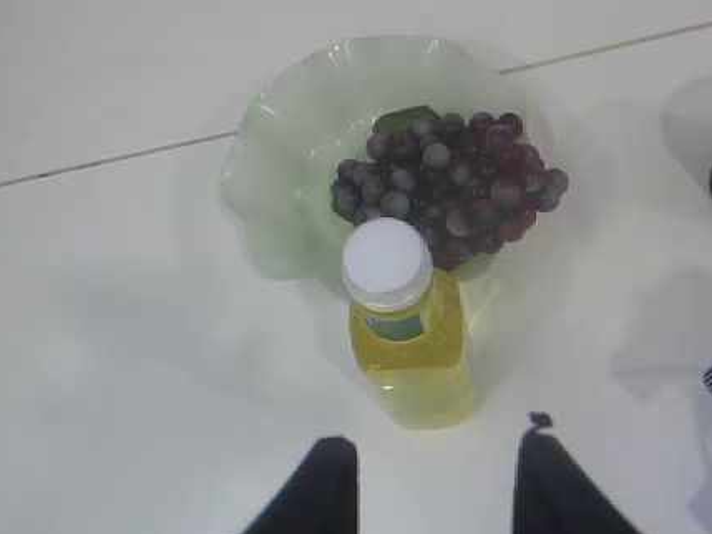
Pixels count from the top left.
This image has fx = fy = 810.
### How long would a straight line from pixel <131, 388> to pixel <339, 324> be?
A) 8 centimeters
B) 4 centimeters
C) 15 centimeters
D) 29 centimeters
C) 15 centimeters

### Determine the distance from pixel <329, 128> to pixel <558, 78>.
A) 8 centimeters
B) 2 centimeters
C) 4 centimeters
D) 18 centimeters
D) 18 centimeters

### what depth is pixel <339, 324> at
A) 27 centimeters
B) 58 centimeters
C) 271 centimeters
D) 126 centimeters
B) 58 centimeters

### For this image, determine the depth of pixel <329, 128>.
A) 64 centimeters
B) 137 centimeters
A) 64 centimeters

